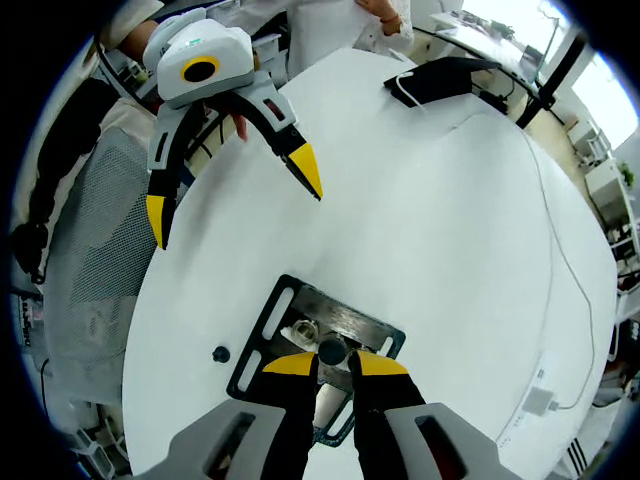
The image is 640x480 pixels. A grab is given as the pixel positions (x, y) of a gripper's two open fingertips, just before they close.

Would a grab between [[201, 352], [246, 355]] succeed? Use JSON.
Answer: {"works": true}

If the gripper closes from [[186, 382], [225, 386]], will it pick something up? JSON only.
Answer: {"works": false, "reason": "misses"}

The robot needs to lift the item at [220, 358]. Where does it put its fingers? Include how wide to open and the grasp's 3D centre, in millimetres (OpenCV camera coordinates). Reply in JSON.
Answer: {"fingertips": [[211, 374], [234, 333]], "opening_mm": 61, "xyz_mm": [-115, 107, 184]}

